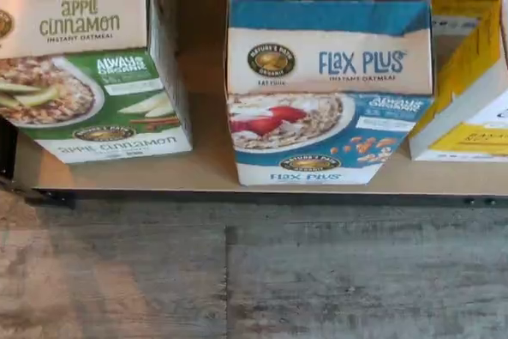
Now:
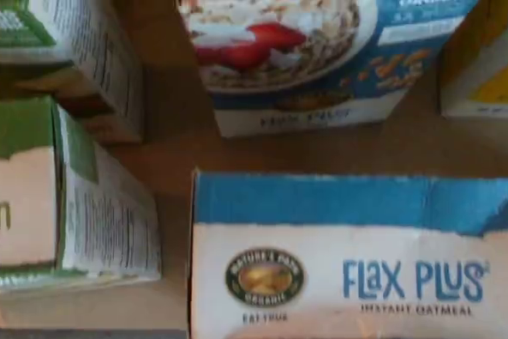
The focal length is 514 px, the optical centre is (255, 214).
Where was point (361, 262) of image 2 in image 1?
[330, 53]
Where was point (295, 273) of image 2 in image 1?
[289, 58]
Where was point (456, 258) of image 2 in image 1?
[387, 49]
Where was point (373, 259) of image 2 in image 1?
[337, 51]
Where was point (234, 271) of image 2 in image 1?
[252, 55]
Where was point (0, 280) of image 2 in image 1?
[113, 61]
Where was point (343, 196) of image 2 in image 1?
[319, 13]
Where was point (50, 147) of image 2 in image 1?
out of view
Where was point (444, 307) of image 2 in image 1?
[379, 77]
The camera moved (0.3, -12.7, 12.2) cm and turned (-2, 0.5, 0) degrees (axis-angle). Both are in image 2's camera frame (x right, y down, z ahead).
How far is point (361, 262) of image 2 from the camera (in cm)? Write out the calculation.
In image 1: (330, 53)
Lens distortion: small
With the camera's turn undone = (330, 53) rotated by (2, -0.5, 0) degrees = (326, 33)
Shift in y = 33 − 262 = -229 px
Pixels from centre = 33 − 214 = -181 px
Depth = (focal length × move down − pixels from centre × move ahead) / shift = (514 × (-12.7) − (-181) × 12.2) / (-229) = (-6527.8 − (-2208.2)) / (-229) = -4319.6 / (-229) = 18.9 cm
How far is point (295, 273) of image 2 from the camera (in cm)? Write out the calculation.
In image 1: (289, 58)
Lens distortion: small
With the camera's turn undone = (289, 58) rotated by (2, -0.5, 0) degrees = (285, 38)
Shift in y = 38 − 273 = -235 px
Pixels from centre = 38 − 214 = -176 px
Depth = (focal length × move down − pixels from centre × move ahead) / shift = (514 × (-12.7) − (-176) × 12.2) / (-235) = (-6527.8 − (-2147.2)) / (-235) = -4380.6 / (-235) = 18.6 cm
